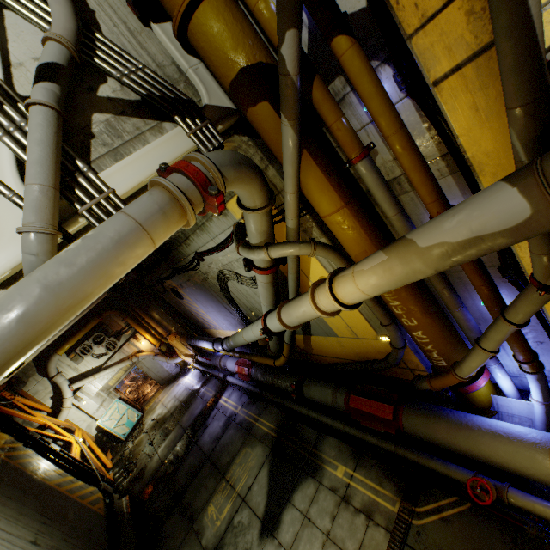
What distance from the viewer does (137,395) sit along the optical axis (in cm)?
2128

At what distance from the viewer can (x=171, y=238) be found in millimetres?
9180

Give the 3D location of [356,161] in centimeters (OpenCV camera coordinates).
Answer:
(107, -150, 362)

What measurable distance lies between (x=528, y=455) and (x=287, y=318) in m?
4.29

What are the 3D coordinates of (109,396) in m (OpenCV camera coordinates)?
(-10.66, 7.84, 17.72)

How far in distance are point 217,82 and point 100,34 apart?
4.72ft

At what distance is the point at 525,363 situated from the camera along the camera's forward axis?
14.5 ft

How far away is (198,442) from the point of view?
11.7 meters

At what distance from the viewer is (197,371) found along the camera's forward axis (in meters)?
17.5

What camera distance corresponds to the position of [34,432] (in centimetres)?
1210

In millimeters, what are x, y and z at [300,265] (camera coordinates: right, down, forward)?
(557, -217, 6039)

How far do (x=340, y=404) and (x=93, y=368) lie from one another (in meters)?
16.8

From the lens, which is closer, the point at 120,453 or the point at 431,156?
the point at 431,156

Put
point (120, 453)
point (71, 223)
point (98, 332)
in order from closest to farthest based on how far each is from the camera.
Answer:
point (71, 223) < point (120, 453) < point (98, 332)

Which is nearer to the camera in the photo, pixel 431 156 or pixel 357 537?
pixel 431 156

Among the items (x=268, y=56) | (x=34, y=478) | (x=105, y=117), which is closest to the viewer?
(x=105, y=117)

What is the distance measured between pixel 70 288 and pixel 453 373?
5.44 m

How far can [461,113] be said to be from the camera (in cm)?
267

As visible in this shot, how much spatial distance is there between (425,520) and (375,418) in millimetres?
1870

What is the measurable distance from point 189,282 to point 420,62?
1050cm

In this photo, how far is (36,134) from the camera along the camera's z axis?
250 centimetres

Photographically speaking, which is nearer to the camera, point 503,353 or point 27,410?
point 503,353

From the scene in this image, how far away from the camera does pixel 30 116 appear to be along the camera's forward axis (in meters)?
2.53
